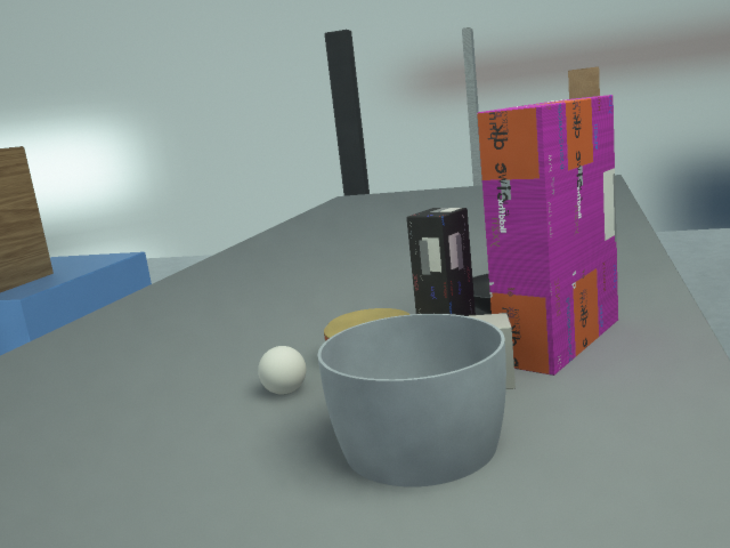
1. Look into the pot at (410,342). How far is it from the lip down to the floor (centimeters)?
6.5
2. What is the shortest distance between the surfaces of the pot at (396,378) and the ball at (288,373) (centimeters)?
7.7
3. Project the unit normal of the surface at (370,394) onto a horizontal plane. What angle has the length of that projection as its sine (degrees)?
89
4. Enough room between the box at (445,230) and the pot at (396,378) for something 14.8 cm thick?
No
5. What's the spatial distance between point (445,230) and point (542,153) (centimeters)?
11.0
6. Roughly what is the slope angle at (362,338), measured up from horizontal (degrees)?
89
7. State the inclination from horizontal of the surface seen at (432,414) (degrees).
86
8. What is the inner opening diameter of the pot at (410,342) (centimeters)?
11.6
